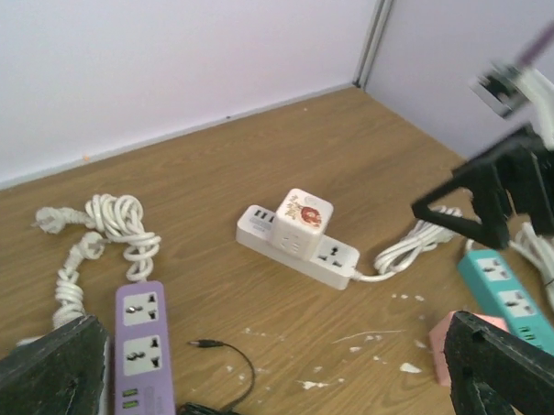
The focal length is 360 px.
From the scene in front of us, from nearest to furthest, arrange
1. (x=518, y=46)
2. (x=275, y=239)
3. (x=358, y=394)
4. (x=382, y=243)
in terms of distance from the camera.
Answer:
(x=358, y=394)
(x=275, y=239)
(x=382, y=243)
(x=518, y=46)

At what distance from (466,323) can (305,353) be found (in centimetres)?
33.4

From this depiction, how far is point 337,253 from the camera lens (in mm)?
454

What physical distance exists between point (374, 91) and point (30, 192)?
2.453ft

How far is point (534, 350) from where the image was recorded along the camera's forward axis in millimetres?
70

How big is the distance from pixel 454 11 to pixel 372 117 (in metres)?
0.236

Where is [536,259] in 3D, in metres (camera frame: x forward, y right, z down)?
(0.513, 0.369, 0.074)

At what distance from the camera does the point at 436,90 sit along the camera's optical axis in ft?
2.465

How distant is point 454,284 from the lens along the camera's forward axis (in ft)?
1.584

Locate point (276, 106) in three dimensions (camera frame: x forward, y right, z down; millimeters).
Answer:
(737, -1, -207)

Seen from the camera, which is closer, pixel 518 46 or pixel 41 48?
pixel 41 48

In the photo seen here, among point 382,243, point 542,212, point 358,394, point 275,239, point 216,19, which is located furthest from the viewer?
point 216,19

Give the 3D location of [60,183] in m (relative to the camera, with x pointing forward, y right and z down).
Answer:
(0.510, -0.311, -0.034)

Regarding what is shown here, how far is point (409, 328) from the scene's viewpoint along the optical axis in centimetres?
42.9

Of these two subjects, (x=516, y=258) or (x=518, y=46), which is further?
(x=518, y=46)

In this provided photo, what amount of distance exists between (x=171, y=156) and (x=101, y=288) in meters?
0.249

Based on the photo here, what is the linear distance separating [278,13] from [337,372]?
56.4 centimetres

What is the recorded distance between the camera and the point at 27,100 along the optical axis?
0.460 meters

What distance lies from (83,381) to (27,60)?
0.486 meters

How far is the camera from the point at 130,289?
381 mm

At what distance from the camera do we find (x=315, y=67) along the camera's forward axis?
0.764 m

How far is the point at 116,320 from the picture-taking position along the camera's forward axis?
356 mm

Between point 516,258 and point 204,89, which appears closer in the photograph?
point 516,258
